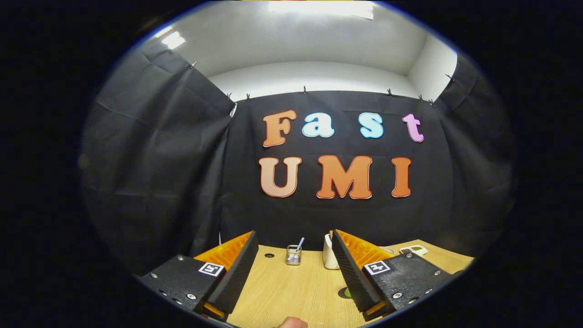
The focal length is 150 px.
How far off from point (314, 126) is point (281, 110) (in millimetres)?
340

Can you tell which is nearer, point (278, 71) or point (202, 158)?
point (202, 158)

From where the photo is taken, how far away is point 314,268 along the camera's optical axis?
53.7 cm

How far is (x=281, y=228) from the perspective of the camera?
897mm

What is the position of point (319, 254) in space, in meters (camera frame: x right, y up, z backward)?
(0.135, -0.533, -0.690)

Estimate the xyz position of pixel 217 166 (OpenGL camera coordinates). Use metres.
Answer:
(-0.554, 0.028, -0.961)

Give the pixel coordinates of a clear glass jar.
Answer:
(294, 255)

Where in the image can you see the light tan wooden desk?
[291,291]

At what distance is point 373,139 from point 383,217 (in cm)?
59.1

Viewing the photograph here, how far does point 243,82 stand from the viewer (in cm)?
141.5

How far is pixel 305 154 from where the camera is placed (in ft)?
3.164

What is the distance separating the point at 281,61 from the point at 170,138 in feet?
5.717

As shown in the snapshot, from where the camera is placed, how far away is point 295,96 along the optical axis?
1.141 m

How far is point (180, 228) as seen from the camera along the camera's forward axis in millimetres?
594

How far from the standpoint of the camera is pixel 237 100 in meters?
1.315

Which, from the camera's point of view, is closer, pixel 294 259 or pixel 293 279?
pixel 293 279

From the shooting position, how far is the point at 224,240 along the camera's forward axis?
0.875 meters

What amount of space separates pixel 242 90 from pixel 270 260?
1782 millimetres

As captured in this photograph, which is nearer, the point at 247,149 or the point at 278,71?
the point at 247,149

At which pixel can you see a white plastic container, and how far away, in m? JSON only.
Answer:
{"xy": [328, 258], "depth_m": 0.531}
